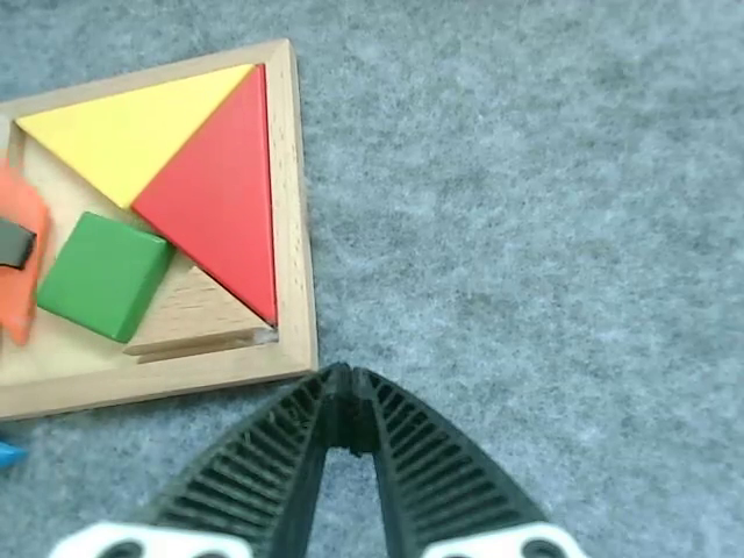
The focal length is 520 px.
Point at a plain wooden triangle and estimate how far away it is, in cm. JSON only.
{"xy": [194, 313], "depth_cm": 15.5}
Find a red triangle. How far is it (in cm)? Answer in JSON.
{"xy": [207, 202], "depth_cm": 16.5}
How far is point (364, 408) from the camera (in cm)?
11.5
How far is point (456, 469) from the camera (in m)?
0.09
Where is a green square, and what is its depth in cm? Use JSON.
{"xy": [101, 281], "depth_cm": 16.4}
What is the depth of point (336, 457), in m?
0.14
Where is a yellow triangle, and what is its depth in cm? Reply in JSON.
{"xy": [117, 138], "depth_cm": 18.0}
